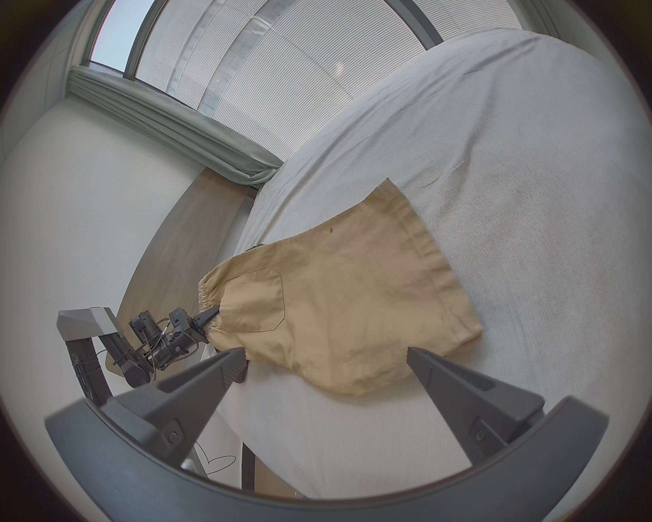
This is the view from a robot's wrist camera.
Estimate depth: pixel [264, 187]. Use centimeters. No need to be exact.
Answer:
119 centimetres
Please identify which of pixel [334, 387] and pixel [212, 313] is nearest the camera.
Answer:
Pixel [334, 387]
What is the distance between the camera and pixel [320, 267]? Use centimeters. No need to be exact.
Answer:
29 centimetres
Camera distance of pixel [373, 297]? Use centimeters. No need to be exact.
Answer:
21 centimetres
